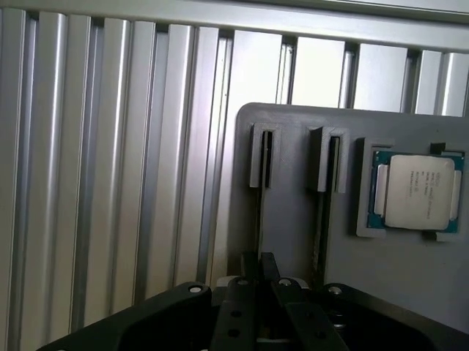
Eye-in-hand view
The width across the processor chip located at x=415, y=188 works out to 5 centimetres.
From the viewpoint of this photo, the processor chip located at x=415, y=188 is 16 centimetres away.
